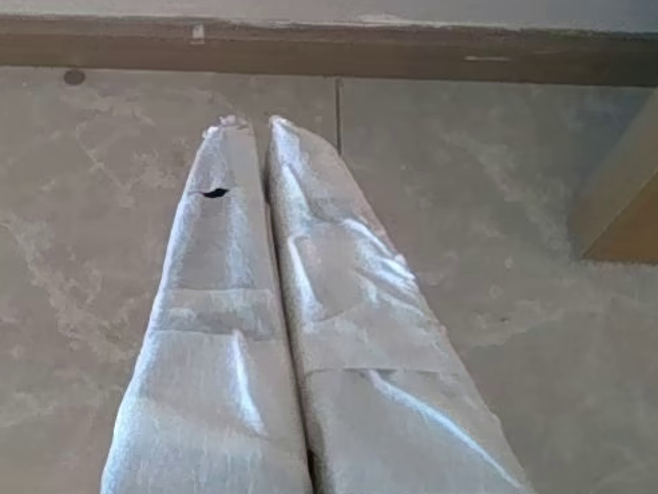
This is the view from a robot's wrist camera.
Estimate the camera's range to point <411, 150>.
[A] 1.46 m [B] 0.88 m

[B]

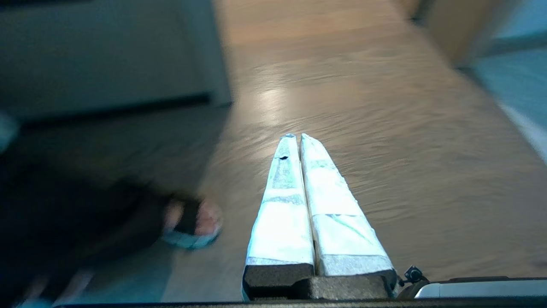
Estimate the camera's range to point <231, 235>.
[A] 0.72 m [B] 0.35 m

[A]

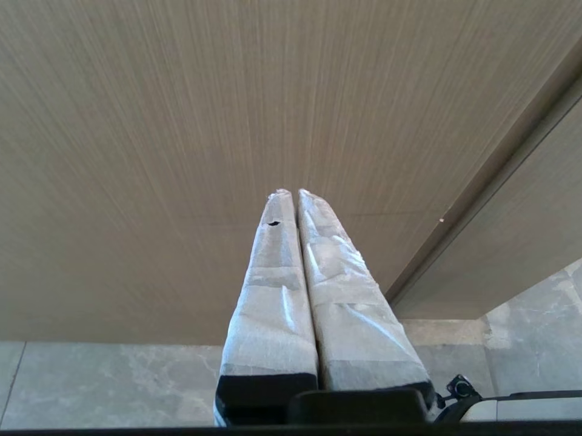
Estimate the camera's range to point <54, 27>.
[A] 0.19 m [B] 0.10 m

[A]

